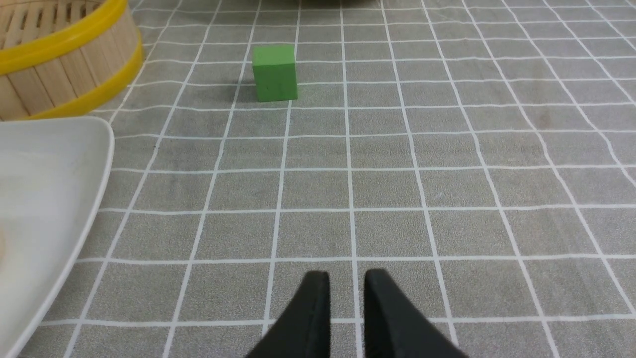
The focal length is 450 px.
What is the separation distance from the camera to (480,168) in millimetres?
328

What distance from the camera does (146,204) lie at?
0.306 m

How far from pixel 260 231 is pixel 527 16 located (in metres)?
0.417

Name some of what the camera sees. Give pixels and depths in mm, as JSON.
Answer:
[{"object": "green cube", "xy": [275, 71], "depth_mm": 380}]

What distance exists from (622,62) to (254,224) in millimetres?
390

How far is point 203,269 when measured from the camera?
26.6cm

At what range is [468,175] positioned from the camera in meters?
0.323

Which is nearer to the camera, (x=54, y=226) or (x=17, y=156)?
(x=54, y=226)

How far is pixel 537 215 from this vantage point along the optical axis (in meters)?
0.294

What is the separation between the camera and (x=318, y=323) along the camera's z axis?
89 millimetres

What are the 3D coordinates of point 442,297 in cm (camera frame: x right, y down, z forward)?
(6.4, 6.1, 25.1)

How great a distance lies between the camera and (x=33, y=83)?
0.344 m

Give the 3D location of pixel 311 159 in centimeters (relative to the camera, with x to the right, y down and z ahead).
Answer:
(-1.2, -2.1, 33.8)

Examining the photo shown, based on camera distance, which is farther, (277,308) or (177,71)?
(177,71)

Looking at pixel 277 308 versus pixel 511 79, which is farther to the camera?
pixel 511 79

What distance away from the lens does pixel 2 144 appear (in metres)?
0.326

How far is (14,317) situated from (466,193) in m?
0.278

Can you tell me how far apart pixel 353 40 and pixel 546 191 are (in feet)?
0.873
